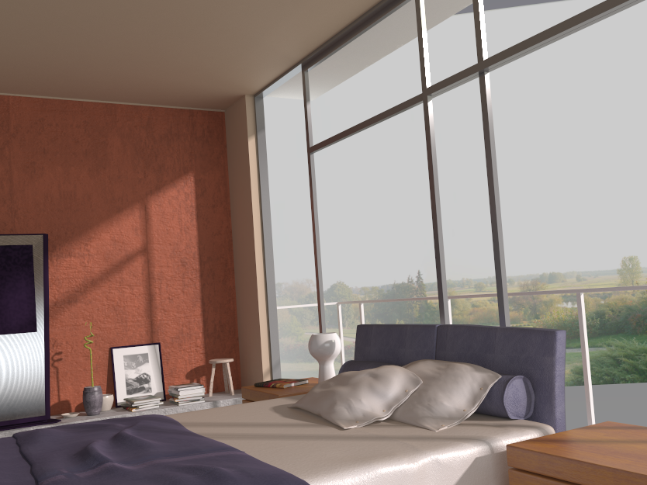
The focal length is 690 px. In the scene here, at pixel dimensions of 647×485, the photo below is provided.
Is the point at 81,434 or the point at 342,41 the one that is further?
the point at 342,41

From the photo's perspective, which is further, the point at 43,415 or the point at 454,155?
the point at 454,155

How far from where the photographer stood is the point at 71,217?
6.44m

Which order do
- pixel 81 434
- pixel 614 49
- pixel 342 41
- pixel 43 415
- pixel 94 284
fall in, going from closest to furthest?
pixel 81 434, pixel 342 41, pixel 43 415, pixel 94 284, pixel 614 49

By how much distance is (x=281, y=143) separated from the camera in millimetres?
24321

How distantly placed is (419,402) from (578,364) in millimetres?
20677

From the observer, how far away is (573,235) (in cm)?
2218

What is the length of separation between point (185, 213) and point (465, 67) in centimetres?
1831

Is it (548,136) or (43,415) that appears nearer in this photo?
(43,415)

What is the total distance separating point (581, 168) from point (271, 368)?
18429mm

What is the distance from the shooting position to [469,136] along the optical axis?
75.6ft

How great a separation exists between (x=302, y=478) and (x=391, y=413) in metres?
0.91

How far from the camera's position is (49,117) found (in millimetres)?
6433

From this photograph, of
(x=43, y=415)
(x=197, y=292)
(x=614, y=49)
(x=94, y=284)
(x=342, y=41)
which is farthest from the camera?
(x=614, y=49)

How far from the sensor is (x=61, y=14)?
470 cm

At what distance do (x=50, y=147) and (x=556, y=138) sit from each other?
63.0 feet

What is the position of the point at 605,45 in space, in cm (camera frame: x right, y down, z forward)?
(926, -647, 2235)

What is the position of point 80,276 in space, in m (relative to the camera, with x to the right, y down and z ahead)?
(-2.23, 0.32, 6.42)

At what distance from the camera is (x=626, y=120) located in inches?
869

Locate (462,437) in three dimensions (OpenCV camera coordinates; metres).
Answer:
(0.54, 0.76, 2.65)

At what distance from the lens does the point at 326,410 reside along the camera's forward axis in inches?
127

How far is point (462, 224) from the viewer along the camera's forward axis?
2291 centimetres

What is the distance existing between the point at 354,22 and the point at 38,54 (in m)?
2.45
